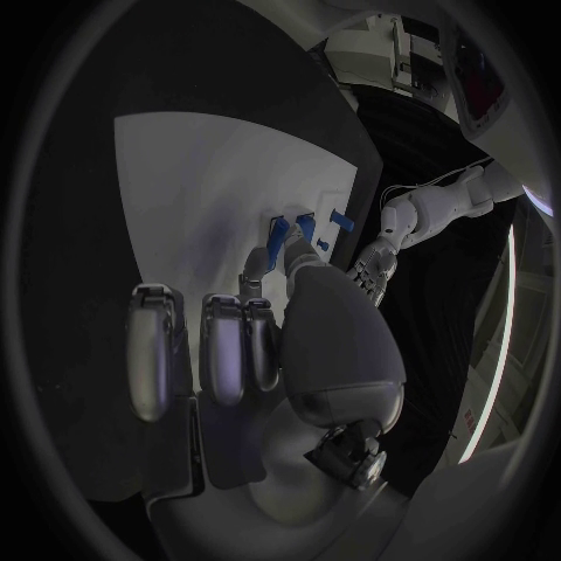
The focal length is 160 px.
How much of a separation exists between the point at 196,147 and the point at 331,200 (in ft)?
0.846

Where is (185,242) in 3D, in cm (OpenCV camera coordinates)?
(-7.6, -2.5, 11.7)

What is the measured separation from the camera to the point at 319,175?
8.78 inches

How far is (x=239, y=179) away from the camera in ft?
0.427

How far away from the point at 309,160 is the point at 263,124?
91 mm

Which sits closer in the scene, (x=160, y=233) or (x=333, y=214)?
(x=160, y=233)

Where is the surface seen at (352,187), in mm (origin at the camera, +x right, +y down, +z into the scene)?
(197, -192, 356)

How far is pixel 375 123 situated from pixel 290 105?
1.368 meters

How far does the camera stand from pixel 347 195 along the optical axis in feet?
1.144

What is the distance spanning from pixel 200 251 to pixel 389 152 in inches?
57.94

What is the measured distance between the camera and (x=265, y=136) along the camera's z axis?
128 mm

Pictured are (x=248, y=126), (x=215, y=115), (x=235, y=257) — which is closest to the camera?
(x=215, y=115)

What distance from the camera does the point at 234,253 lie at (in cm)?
16.5

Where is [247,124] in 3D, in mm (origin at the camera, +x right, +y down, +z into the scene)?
(-25, -107, 109)

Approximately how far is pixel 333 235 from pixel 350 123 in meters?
0.214

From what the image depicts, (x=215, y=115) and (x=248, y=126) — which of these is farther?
(x=248, y=126)

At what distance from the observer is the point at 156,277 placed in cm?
10.7

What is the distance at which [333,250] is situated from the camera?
43.1cm

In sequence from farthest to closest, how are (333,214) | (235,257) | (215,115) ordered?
(333,214) → (235,257) → (215,115)

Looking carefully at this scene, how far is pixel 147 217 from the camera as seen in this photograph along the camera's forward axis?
0.279 ft

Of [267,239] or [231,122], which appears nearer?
[231,122]

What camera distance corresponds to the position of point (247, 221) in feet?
0.525

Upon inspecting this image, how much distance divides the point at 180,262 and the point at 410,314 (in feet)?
3.557
